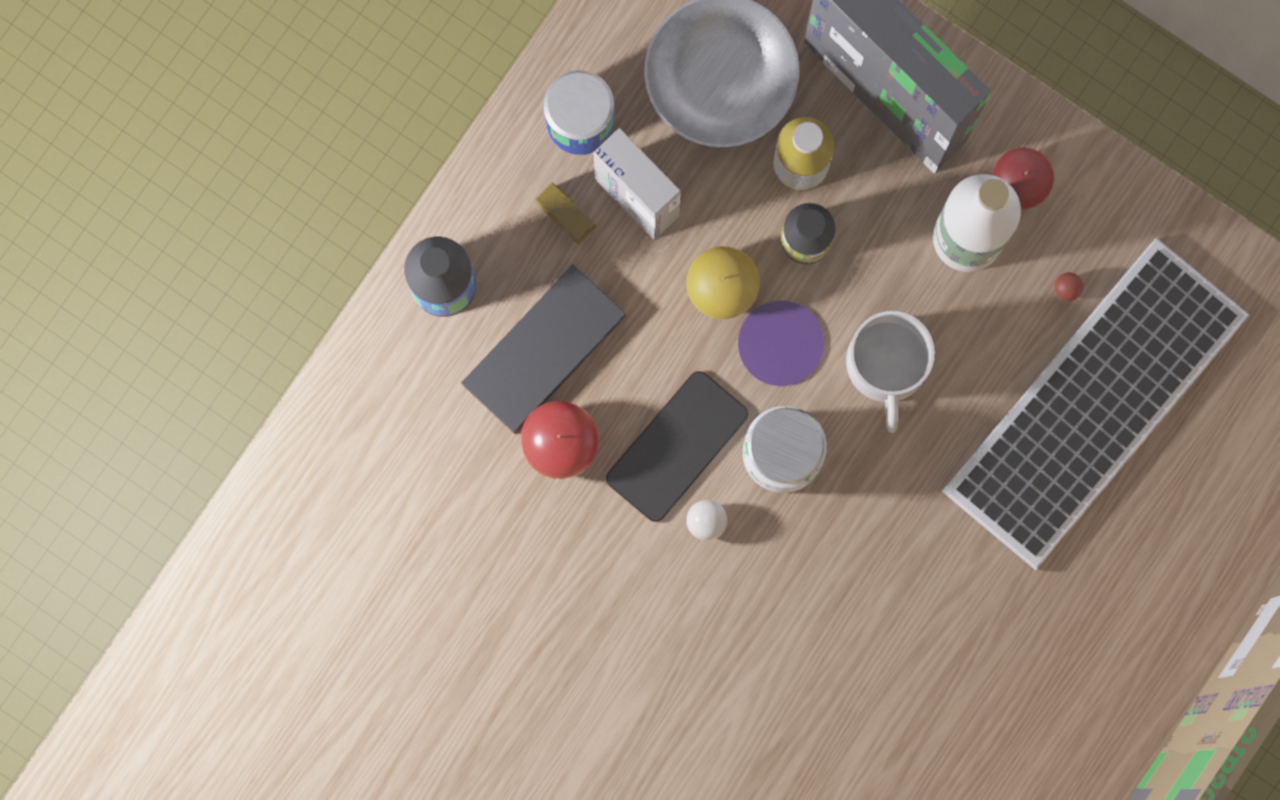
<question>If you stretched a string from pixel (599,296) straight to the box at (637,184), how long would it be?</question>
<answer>~0.19 metres.</answer>
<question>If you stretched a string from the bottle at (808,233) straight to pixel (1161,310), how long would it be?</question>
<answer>~0.40 metres.</answer>
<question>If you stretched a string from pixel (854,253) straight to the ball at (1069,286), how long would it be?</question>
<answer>~0.23 metres.</answer>
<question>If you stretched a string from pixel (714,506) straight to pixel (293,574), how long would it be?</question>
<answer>~0.46 metres.</answer>
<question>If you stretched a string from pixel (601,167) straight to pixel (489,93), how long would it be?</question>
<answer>~0.80 metres.</answer>
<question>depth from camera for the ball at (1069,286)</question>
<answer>~4.03 metres.</answer>
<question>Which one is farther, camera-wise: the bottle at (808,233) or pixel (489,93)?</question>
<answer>Pixel (489,93).</answer>
